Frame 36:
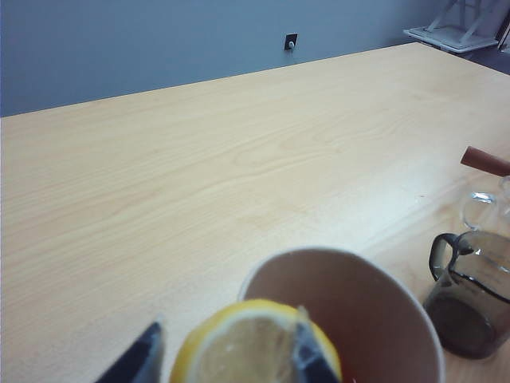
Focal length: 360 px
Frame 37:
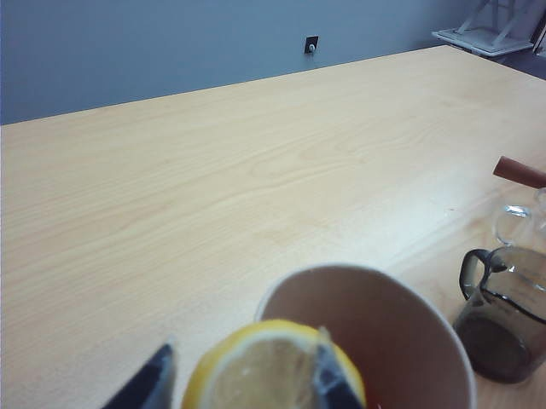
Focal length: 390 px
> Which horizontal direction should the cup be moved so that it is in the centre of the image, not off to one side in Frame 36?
left
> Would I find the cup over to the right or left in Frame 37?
right
